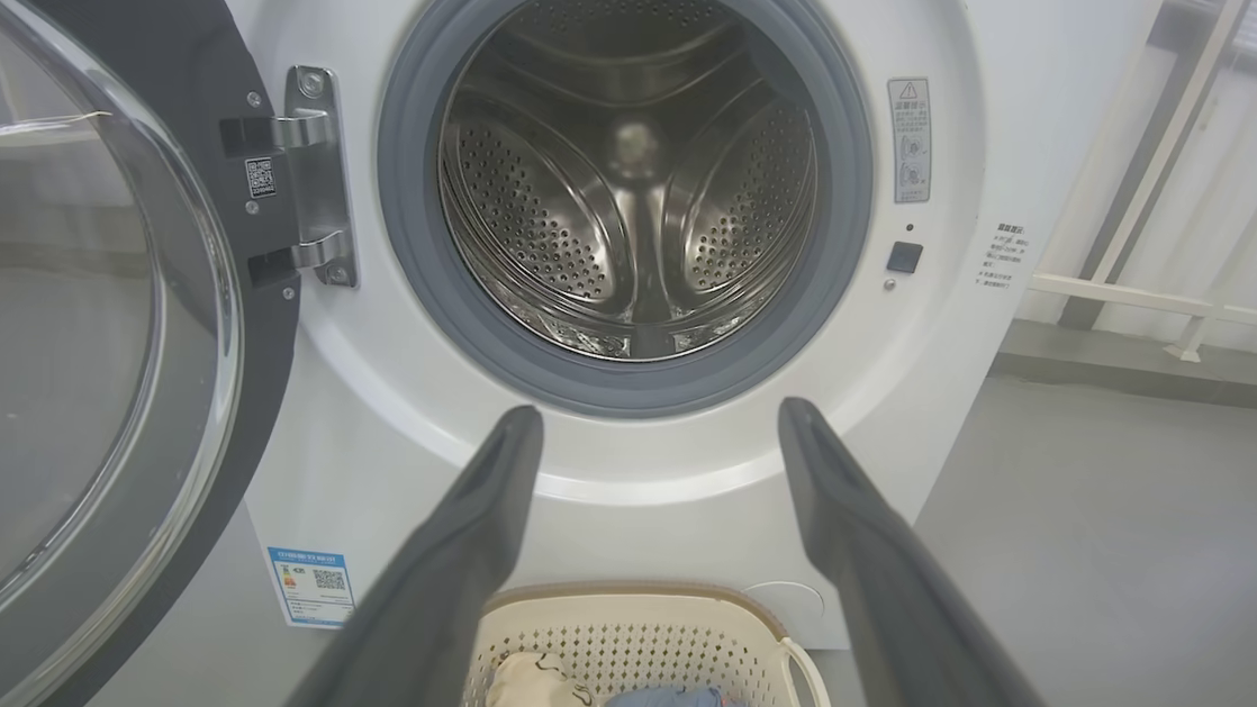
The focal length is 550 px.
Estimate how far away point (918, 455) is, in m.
0.474
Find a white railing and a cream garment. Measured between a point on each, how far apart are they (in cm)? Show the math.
White railing: at (1253, 238), depth ≈ 130.1 cm
Cream garment: at (537, 703), depth ≈ 43.5 cm
Gap in the image plane ≈ 163.2 cm
Depth gap = 130.1 − 43.5 = 86.6 cm
Total distance = √(gap in the image plane² + depth gap²) = √(163.2² + 86.6²) = 184.8 cm
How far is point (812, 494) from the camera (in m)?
0.085
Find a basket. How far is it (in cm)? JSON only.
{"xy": [643, 635], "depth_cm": 52.1}
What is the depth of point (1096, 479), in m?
1.046
